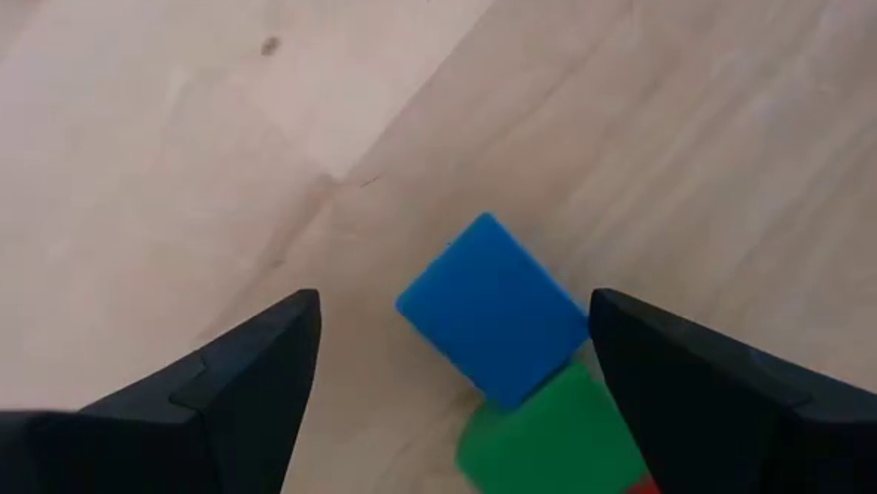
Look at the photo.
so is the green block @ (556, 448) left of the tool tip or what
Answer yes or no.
No
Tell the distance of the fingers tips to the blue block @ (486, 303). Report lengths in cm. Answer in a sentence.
The gap between the jaw tips and the blue block @ (486, 303) is about 0.9 centimetres.
